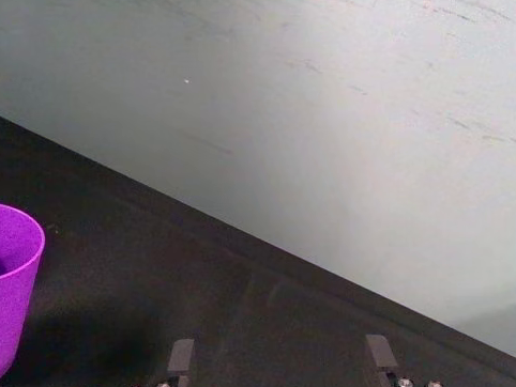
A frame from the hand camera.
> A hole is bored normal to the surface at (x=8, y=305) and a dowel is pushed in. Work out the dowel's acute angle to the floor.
roughly 6 degrees
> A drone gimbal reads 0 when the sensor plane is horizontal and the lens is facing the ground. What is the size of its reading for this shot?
roughly 53 degrees
